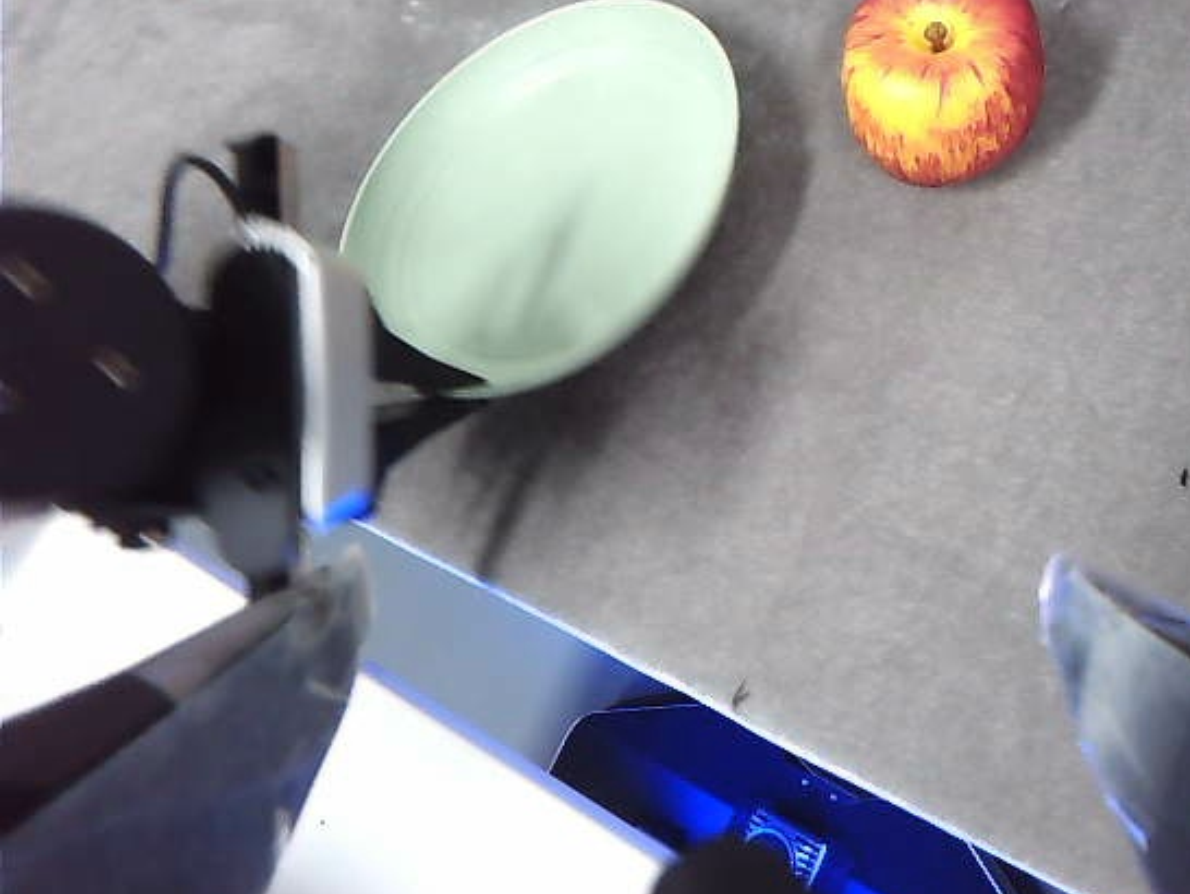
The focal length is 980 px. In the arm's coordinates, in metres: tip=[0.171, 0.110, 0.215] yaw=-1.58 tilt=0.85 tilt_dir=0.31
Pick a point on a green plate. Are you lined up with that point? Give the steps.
Green plate: pixel (548, 179)
Spot straight below the gripper: (926, 734)
Gap right in the image ≈ -0.151 m
Gap up in the image ≈ 0.244 m
Image right, in the arm's axes = (cos(yaw), sin(yaw)) = (cos(-1.58), sin(-1.58)) = (-0.009, -1.000)
Image up, in the arm's axes = (-sin(yaw), cos(yaw)) = (1.000, -0.009)
Move = gap right × image right + gap up × image up = -0.151 × (-0.009, -1.000) + 0.244 × (1.000, -0.009) = (0.245, 0.149) m
Target = tip + move = (0.171, 0.110) + (0.245, 0.149) = (0.416, 0.259) m
Distance to move = √(0.245² + 0.149²) = 0.287 m
Lined up (within 0.02 m)? 0.287 ≥ 0.02, so no
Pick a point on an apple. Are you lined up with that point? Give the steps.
Apple: pixel (942, 68)
Spot straight below the gripper: (926, 734)
Gap right in the image ≈ 0.031 m
Gap up in the image ≈ 0.198 m
Image right, in the arm's axes = (cos(yaw), sin(yaw)) = (cos(-1.58), sin(-1.58)) = (-0.009, -1.000)
Image up, in the arm's axes = (-sin(yaw), cos(yaw)) = (1.000, -0.009)
Move = gap right × image right + gap up × image up = 0.031 × (-0.009, -1.000) + 0.198 × (1.000, -0.009) = (0.198, -0.033) m
Target = tip + move = (0.171, 0.110) + (0.198, -0.033) = (0.369, 0.077) m
Distance to move = √(0.198² + (-0.033)²) = 0.201 m
Lined up (within 0.02 m)? 0.201 ≥ 0.02, so no
